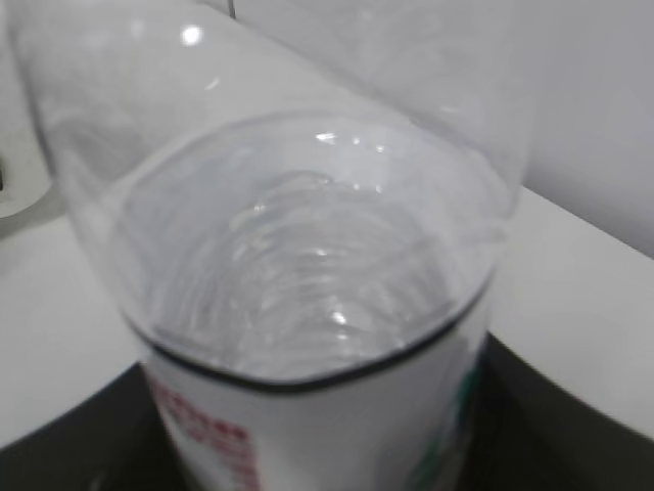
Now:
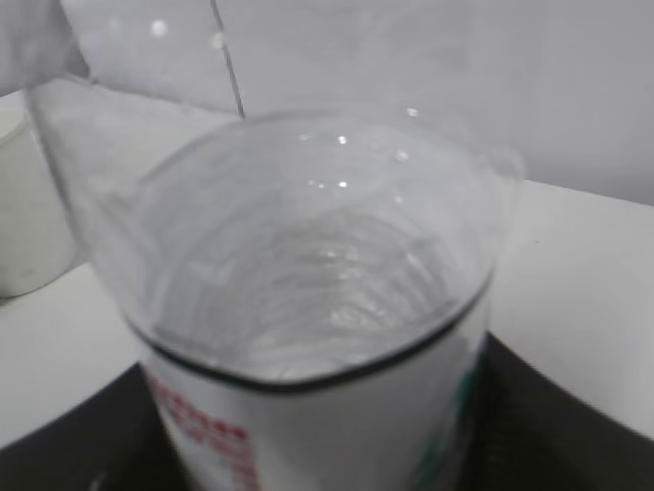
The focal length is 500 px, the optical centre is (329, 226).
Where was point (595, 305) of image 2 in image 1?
[529, 345]
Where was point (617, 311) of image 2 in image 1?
[545, 355]
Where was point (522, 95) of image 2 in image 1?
[518, 116]
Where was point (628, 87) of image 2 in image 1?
[612, 144]
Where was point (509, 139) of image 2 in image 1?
[494, 147]
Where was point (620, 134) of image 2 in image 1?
[591, 177]
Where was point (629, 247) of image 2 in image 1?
[568, 289]
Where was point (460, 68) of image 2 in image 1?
[468, 74]
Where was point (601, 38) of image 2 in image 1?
[604, 97]
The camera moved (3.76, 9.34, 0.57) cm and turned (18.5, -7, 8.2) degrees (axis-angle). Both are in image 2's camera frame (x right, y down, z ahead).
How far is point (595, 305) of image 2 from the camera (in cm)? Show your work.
Same point in image 1: (529, 345)
Lens distortion: small
With the camera's turn undone = (529, 345) rotated by (-18.5, 7, -8.2) degrees = (671, 509)
Parallax in y = 509 - 305 = 204 px
Pixels from centre = 509 - 226 = 283 px
Depth = (focal length * move down - pixels from centre * move ahead) / parallax = (500 * 9.34 - 283 * 0.57) / 204 = (4670 - 161.31) / 204 = 4508.69 / 204 = 22.1 cm
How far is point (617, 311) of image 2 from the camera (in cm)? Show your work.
Same point in image 1: (545, 355)
Lens distortion: small
With the camera's turn undone = (545, 355) rotated by (-18.5, 7, -8.2) degrees = (695, 520)
Parallax in y = 520 - 311 = 209 px
Pixels from centre = 520 - 226 = 294 px
Depth = (focal length * move down - pixels from centre * move ahead) / parallax = (500 * 9.34 - 294 * 0.57) / 209 = (4670 - 167.58) / 209 = 4502.42 / 209 = 21.5 cm
